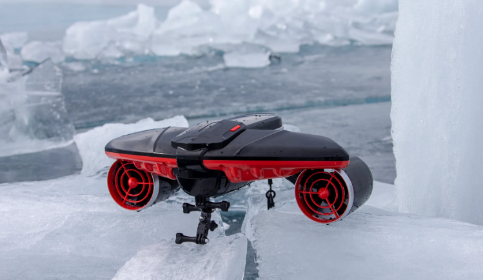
[INFO] the underwater sea scooter @ (235, 168) maximum length: 0.46 m
[INFO] the black top panel @ (233, 141) overall length: 0.41 m
